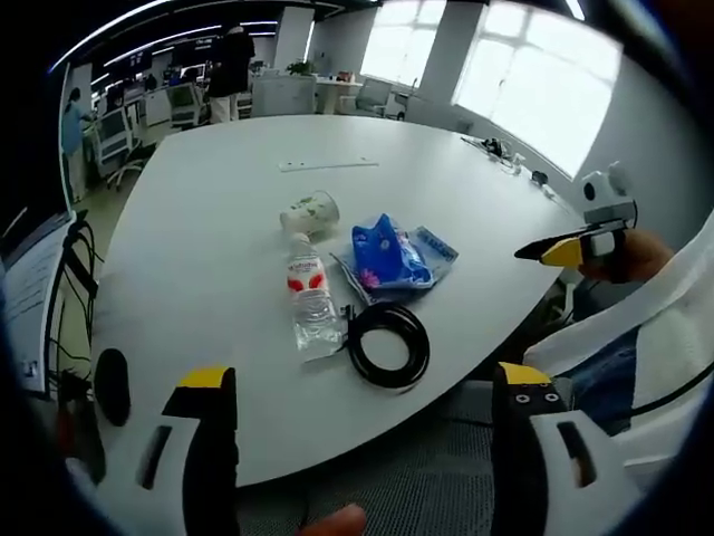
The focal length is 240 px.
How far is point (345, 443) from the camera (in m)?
0.201
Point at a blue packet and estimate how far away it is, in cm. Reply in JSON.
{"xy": [387, 261], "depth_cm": 35.6}
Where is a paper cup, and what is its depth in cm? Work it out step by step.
Pixel: (314, 212)
Edges: (283, 229), (335, 203)
Size in pixels = sqrt((335 - 283)^2 + (229 - 203)^2) = 58 px
Real size: about 9.5 cm
Distance = focal length * real size / size in pixels = 240 * 9.5 / 58 = 39.3 cm
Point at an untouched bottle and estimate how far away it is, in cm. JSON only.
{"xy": [318, 324], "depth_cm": 25.1}
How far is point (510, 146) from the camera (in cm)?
140.4
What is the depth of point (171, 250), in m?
0.307
